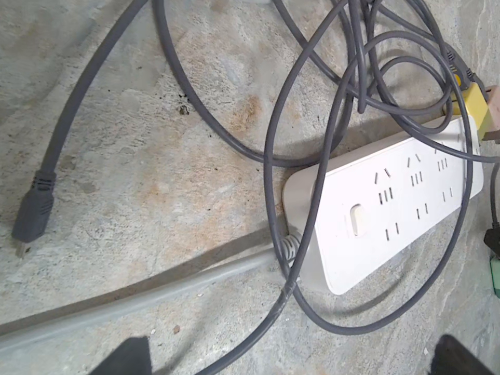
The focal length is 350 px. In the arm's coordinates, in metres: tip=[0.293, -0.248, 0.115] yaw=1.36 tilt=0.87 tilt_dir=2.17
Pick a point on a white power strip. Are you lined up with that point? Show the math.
White power strip: pixel (392, 189)
Where the gripper would land if lowered vertically: (165, 281)
Error right in the image: about 0.149 m
Error up in the image: about 0.041 m
Image right, in the arm's axes = (cos(yaw), sin(yaw)) = (cos(1.36), sin(1.36)) = (0.209, 0.978)
Image up, in the arm's axes = (-sin(yaw), cos(yaw)) = (-0.978, 0.209)
Move = error right * image right + error up * image up = 0.149 * (0.209, 0.978) + 0.041 * (-0.978, 0.209) = (-0.009, 0.154) m
New position = tip + move = (0.293, -0.248) + (-0.009, 0.154) = (0.284, -0.094) m
Distance to move = sqrt((-0.009)^2 + 0.154^2) = 0.154 m
Lined up (within 0.02 m)? 0.154 >= 0.02, so no
